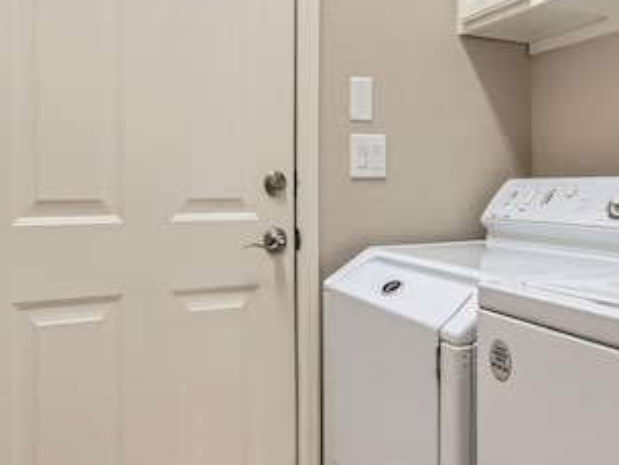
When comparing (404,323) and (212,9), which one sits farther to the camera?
(212,9)

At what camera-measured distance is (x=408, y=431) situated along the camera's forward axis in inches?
43.3

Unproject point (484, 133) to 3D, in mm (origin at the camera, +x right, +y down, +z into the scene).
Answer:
(554, -314, 1788)

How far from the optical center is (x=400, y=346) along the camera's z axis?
1.12 metres

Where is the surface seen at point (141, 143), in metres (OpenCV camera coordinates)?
(-0.39, -0.22, 1.46)

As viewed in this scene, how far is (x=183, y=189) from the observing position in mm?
1507

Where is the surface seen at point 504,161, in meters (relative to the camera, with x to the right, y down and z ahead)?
(0.63, -0.23, 1.83)

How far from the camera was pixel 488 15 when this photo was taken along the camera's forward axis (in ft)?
5.19

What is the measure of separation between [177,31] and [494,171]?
1.02 meters

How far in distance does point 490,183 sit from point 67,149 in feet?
3.88

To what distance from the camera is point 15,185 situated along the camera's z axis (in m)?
1.39

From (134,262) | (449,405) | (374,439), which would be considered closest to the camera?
(449,405)

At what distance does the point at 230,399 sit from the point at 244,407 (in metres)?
0.05

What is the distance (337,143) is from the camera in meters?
1.62

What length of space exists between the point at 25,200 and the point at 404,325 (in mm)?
890

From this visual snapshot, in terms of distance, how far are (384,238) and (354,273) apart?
26 centimetres

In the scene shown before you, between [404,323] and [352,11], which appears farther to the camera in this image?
[352,11]

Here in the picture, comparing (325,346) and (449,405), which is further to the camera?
(325,346)

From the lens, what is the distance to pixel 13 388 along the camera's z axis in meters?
1.43

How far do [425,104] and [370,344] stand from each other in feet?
2.58

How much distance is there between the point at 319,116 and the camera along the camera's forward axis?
1.59 meters

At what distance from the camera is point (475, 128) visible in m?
1.78

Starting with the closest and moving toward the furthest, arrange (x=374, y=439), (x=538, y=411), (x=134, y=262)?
(x=538, y=411)
(x=374, y=439)
(x=134, y=262)
